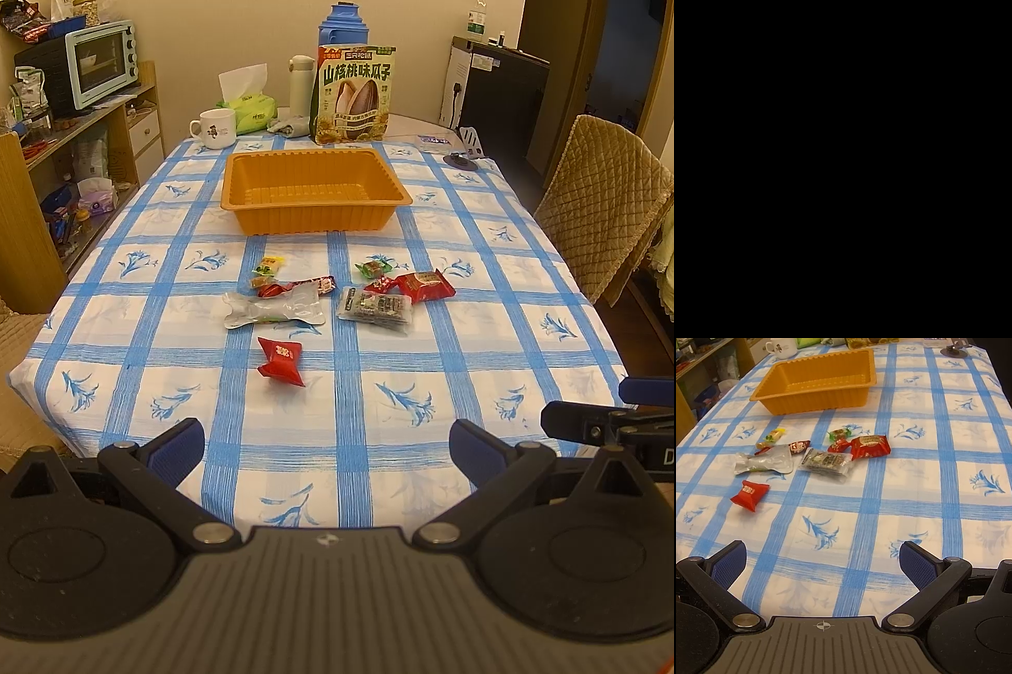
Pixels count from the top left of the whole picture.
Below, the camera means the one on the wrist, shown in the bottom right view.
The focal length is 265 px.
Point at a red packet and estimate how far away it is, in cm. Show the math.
Position in the image: (749, 495)
Endpoints: (741, 487), (760, 500)
Size in the image = √((760 - 741)² + (500 - 487)²) = 23 px
Real size ≈ 3.6 cm
Distance from the camera = focal length · real size / size in the image = 265 · 3.6 / 23 = 41.5 cm
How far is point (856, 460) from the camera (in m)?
0.441
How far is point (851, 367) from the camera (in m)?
0.647
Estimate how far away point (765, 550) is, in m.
0.357
